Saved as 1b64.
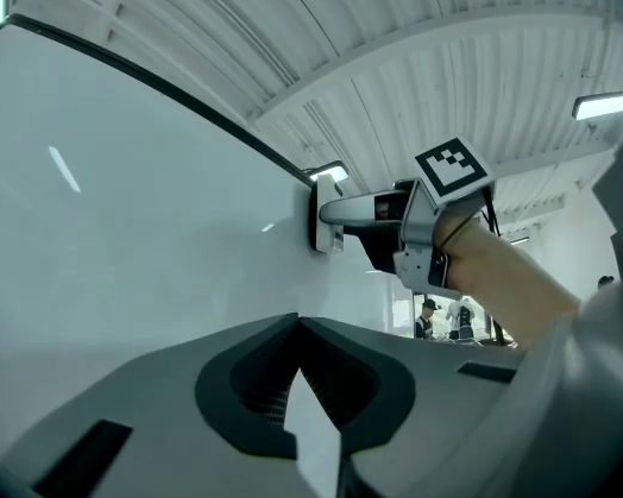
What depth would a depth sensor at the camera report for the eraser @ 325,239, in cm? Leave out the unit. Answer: 25.2
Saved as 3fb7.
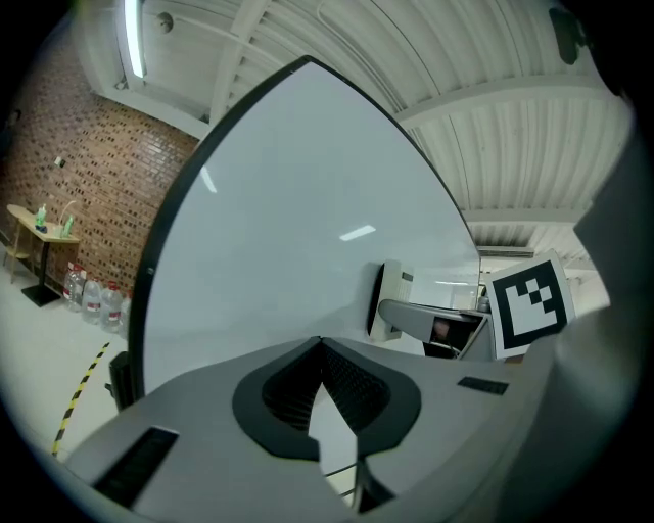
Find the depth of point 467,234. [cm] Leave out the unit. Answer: 59.0
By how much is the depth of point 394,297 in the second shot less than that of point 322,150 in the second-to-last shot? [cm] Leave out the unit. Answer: 146.0
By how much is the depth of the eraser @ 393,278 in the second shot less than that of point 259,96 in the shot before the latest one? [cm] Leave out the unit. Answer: 88.3
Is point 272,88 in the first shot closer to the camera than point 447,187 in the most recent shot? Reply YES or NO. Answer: YES
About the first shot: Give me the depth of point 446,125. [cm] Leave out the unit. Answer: 121.5
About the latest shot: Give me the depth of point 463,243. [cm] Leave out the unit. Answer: 54.0
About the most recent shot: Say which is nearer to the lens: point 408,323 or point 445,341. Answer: point 445,341
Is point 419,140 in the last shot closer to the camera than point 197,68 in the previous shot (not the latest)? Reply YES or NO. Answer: NO
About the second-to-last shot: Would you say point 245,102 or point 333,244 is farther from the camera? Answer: point 245,102
